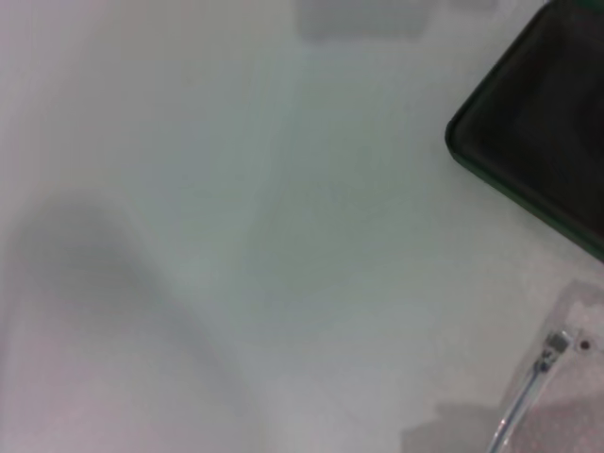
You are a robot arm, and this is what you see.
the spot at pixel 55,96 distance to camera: 0.30 metres.
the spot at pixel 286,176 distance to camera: 0.24 metres.
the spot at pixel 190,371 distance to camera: 0.24 metres.
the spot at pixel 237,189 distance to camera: 0.25 metres.
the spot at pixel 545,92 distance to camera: 0.20 metres.
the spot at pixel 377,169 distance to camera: 0.23 metres.
